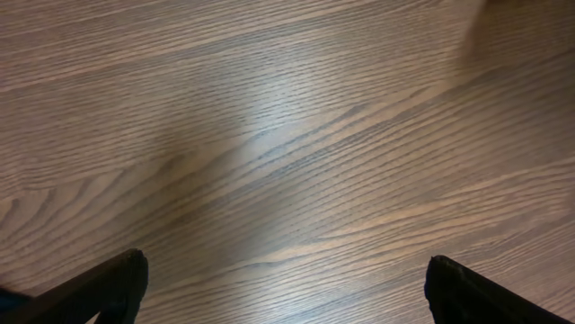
Input: From this vantage point, how far off is the point at (153, 31)? Tell me briefly.
Output: Roughly 26.3 centimetres from the viewpoint.
Input: Find the real distance, not the image one, between the point at (153, 31) and the point at (494, 61). Tell me briefly.
Output: About 35.5 centimetres.
Input: Tell me how far it is between the point at (84, 167) and the point at (234, 202). Tell me briefly.
Output: Roughly 13.9 centimetres in a straight line.
Input: Give me the depth of the point at (543, 173). Tell me briefly.
Output: Approximately 34.1 centimetres.
